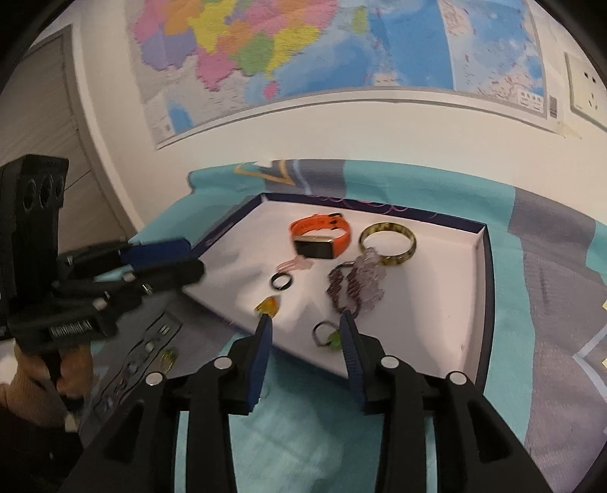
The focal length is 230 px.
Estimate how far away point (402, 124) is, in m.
0.25
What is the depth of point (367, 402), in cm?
6.2
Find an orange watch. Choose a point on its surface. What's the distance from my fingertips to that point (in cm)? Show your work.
Where the fingertips would meet: at (306, 326), depth ≈ 12.9 cm
Orange watch: at (313, 247), depth ≈ 23.1 cm
Forward = object depth − fingertip depth = 23.1 − 12.9 = 10.2 cm
Right of the fingertips ≈ 0.7 cm
Down from the fingertips ≈ -5.1 cm
Total distance = √(forward² + right² + down²) = √(10.2² + 0.7² + (-5.1)²) = 11.4 cm
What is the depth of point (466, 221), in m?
0.20
